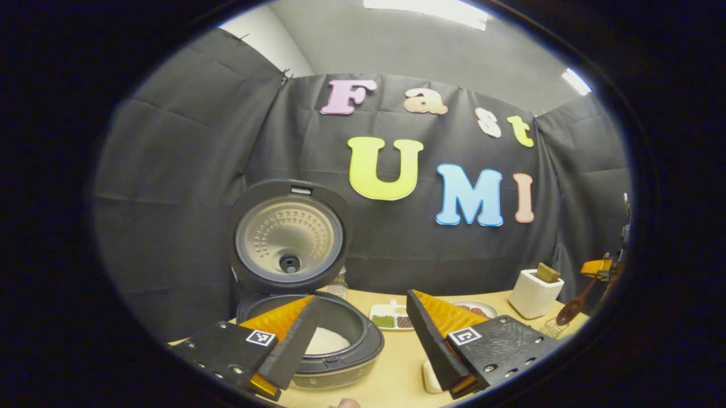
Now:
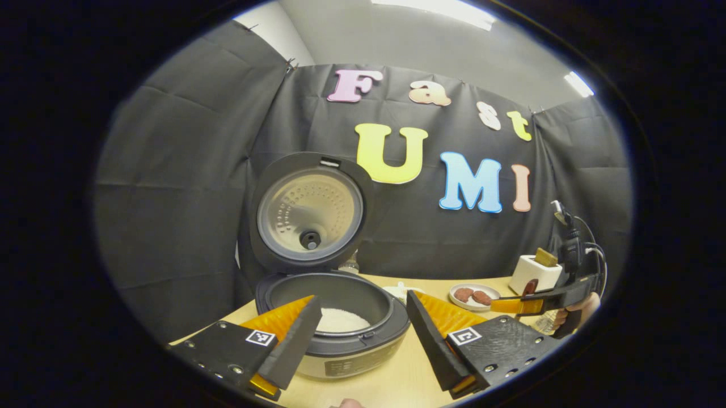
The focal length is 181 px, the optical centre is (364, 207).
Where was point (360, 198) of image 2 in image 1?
[338, 223]
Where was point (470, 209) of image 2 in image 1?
[469, 224]
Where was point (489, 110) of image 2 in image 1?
[489, 116]
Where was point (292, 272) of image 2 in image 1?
[273, 292]
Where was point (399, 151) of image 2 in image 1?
[393, 165]
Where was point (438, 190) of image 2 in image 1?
[434, 204]
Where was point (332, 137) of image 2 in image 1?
[324, 152]
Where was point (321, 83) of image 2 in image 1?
[315, 94]
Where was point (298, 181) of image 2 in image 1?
[273, 208]
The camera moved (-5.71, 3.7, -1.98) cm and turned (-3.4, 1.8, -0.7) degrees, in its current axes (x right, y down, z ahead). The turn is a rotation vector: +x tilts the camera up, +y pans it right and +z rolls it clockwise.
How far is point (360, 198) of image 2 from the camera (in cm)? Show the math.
Same point in image 1: (338, 223)
Lens distortion: small
Without the rotation = (338, 223) rotated by (3.4, -1.8, 0.7) degrees = (332, 212)
Disparity in x = 332 − 360 = -28 px
Pixels from centre = 332 − 364 = -32 px
Depth = (focal length × move right − pixels from centre × move ahead) / disparity = (181 × (-5.71) − (-32) × (-1.98)) / (-28) = (-1033.51 − 63.36) / (-28) = -1096.87 / (-28) = 39.2 cm
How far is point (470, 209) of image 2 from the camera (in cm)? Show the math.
Same point in image 1: (469, 224)
Lens distortion: too large to triangulate
Depth ≈ 81.0 cm
